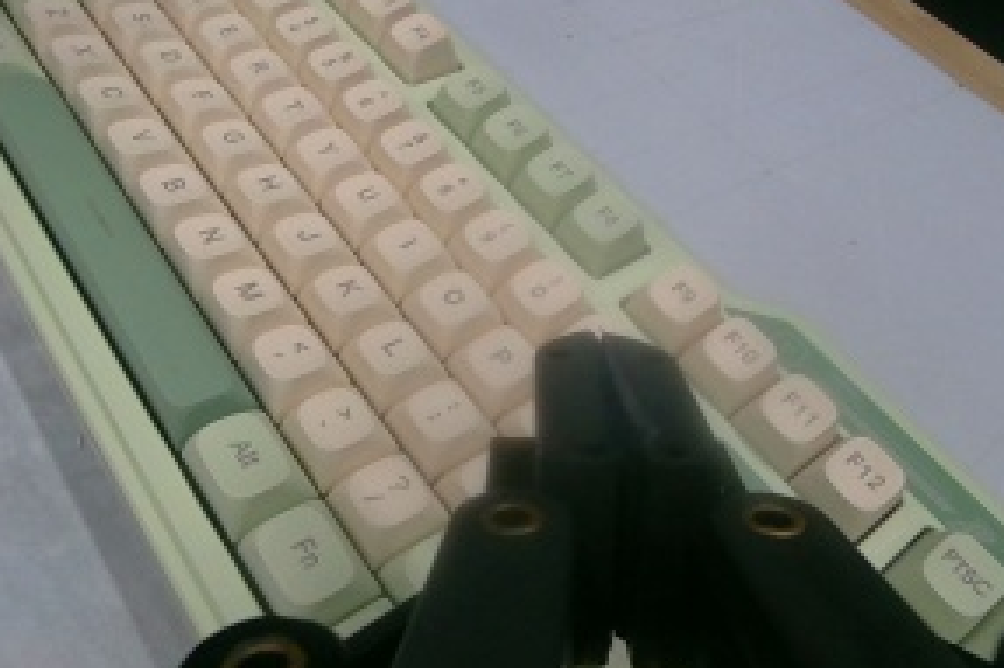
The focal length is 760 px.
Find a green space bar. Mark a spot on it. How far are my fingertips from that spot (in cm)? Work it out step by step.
Where the fingertips would meet: at (597, 421), depth ≈ 11.2 cm
Green space bar: at (190, 386), depth ≈ 15.0 cm
Forward = object depth - fingertip depth = 15.0 - 11.2 = 3.8 cm
Right of the fingertips ≈ -7.7 cm
Down from the fingertips ≈ -0.5 cm
Straight-line distance = √(forward² + right² + down²) = √(3.8² + (-7.7)² + (-0.5)²) = 8.6 cm
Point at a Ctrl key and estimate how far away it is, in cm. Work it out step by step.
Location: (313, 578)
Edge pixels: (278, 518), (339, 620)
Size in pixels = √((339 - 278)² + (620 - 518)²) = 119 px
True size ≈ 2.1 cm
Depth = focal length · true size / size in pixels = 760 · 2.1 / 119 = 13.4 cm
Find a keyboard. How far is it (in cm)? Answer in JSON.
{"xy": [306, 229], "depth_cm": 17.8}
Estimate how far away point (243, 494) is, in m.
0.14
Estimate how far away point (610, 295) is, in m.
0.19
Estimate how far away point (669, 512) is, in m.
0.08
